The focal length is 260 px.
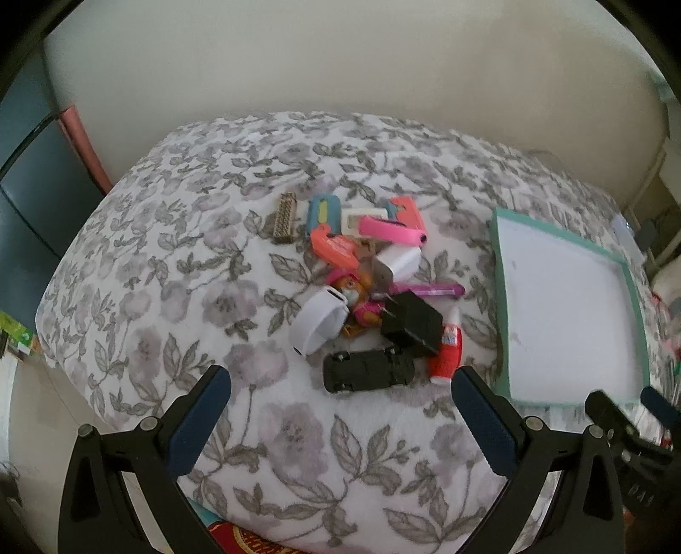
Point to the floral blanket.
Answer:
(170, 298)

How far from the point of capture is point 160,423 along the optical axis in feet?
0.204

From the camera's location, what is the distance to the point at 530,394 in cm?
19.3

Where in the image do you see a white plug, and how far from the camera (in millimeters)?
[396, 266], 229 millimeters

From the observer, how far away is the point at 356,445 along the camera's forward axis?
19.2cm

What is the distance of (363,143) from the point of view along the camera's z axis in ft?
1.325

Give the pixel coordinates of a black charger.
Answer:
(411, 324)

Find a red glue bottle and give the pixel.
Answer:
[447,354]

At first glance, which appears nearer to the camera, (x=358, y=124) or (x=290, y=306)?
(x=290, y=306)

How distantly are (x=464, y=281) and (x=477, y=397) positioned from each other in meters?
0.206

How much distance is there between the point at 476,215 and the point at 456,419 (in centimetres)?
25.6

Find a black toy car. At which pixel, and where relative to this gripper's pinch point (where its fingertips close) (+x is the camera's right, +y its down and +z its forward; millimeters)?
(368, 370), offset (24, 26, 70)

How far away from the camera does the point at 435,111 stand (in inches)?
17.09

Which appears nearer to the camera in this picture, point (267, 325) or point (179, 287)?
point (267, 325)

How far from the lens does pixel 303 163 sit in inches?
15.01

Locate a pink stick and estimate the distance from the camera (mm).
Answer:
[392,232], 226 mm

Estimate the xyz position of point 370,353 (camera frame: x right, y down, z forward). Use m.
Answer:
(0.026, 0.050, 0.210)

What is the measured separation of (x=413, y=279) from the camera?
0.267 metres

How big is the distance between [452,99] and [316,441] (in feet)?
2.041

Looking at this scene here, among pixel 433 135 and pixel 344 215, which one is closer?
pixel 344 215

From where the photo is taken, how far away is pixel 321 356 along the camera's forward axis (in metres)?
0.232

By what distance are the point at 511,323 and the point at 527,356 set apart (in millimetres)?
39

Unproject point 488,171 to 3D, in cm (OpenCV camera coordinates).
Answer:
(25.3, -20.5, 35.7)
